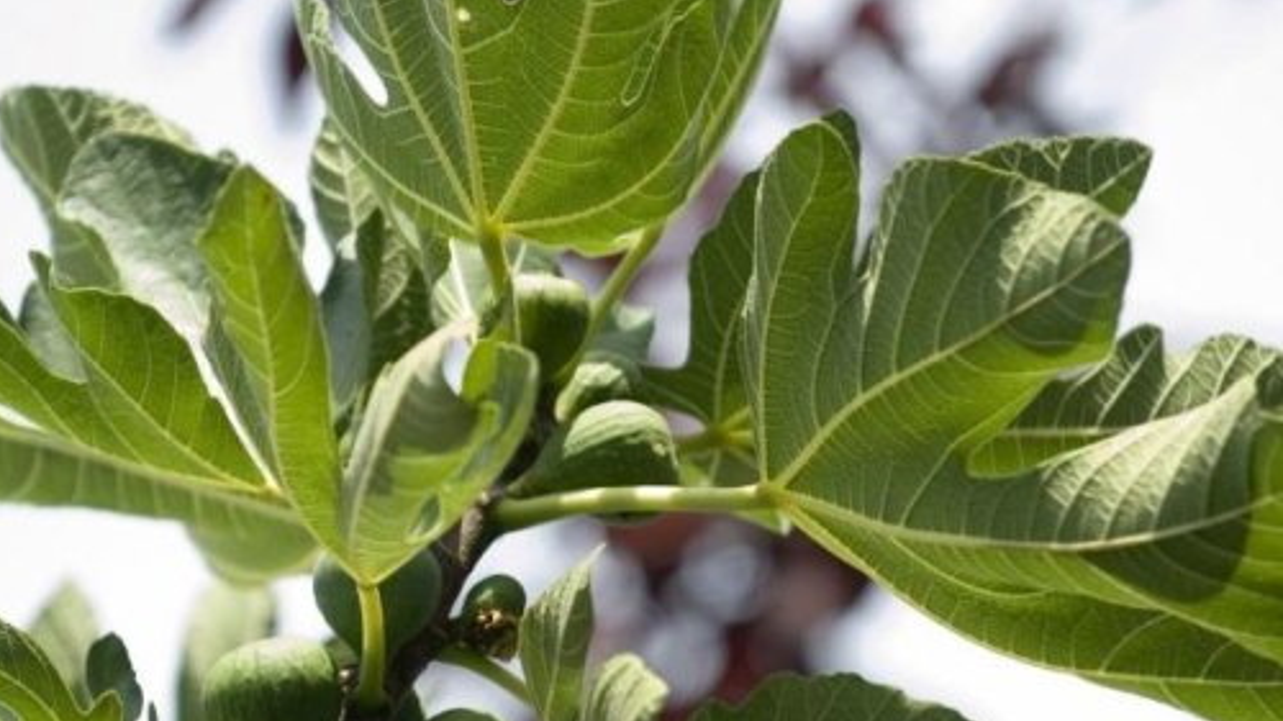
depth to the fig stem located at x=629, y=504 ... 31.7 inches.
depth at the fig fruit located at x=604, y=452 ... 31.6 inches.
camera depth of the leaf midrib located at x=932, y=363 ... 29.7 inches.
